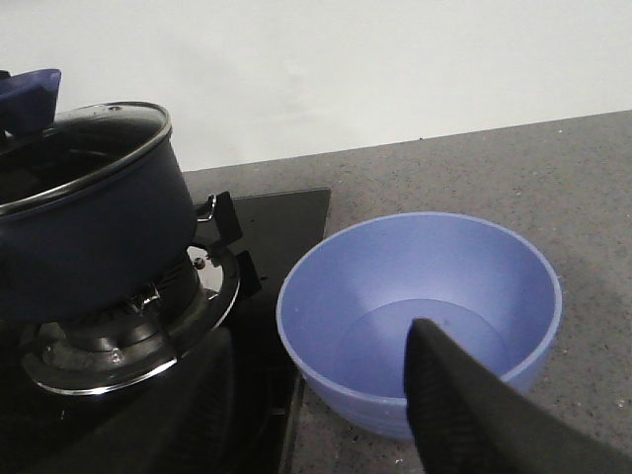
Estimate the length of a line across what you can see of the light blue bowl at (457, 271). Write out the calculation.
Real span ≈ 14.0 cm
Opposite edges: (298, 366), (548, 263)
Span in the image = √((548 − 298)² + (366 − 263)²) = 270 px
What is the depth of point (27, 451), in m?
0.306
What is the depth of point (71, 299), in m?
0.293
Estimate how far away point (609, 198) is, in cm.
41.7
